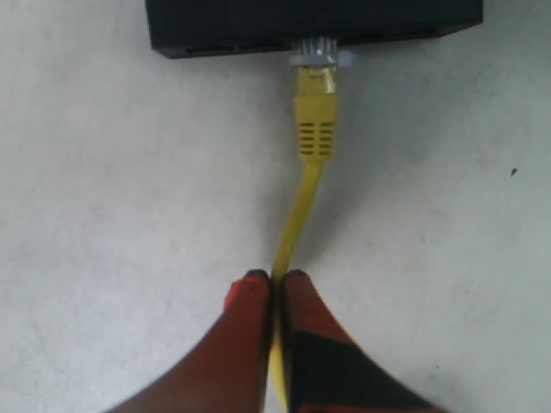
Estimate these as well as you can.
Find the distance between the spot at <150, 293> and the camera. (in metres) roughly 0.137 m
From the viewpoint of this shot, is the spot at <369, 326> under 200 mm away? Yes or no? yes
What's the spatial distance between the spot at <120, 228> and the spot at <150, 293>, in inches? roughly 0.9 in
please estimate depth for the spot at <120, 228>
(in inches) roughly 5.2 in
